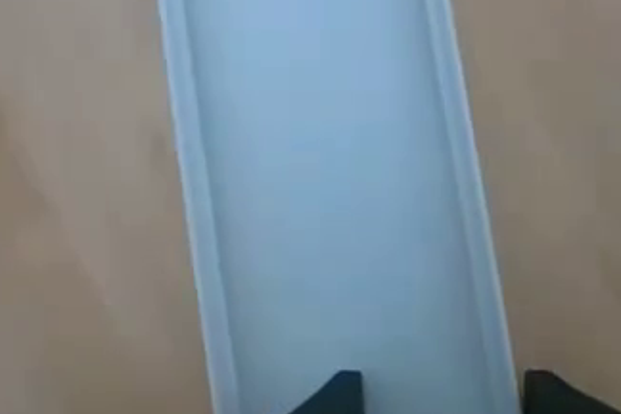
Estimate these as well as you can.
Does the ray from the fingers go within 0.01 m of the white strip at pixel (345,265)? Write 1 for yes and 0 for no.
0
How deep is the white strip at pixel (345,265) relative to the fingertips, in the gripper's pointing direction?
0.007 m
